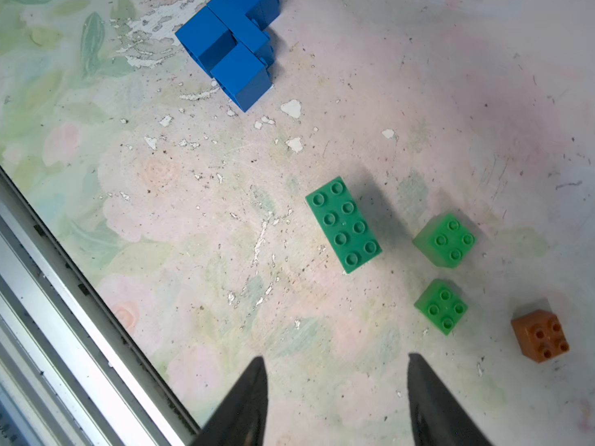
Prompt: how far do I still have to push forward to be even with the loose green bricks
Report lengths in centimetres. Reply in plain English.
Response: Moving straight along its axis, the tool tip reaches the level of the loose green bricks after 12.0 centimeters.

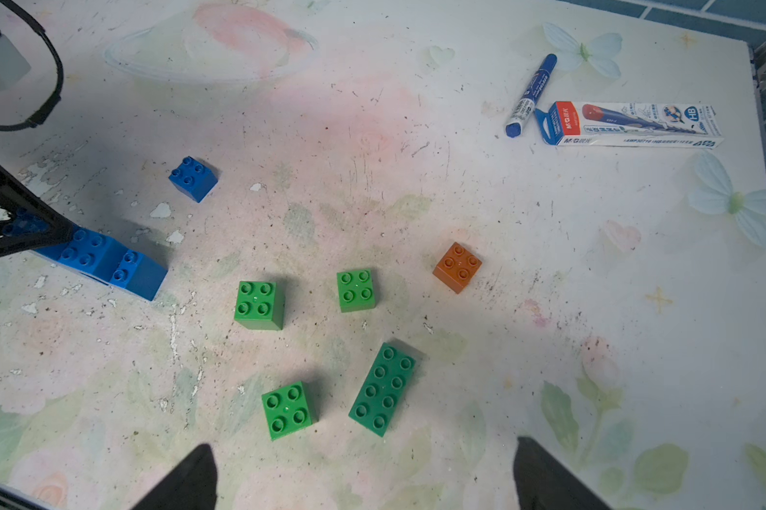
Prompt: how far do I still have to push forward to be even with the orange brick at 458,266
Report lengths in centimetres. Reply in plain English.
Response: Moving straight along its axis, the tool tip reaches the level of the orange brick at 458,266 after 20.9 centimeters.

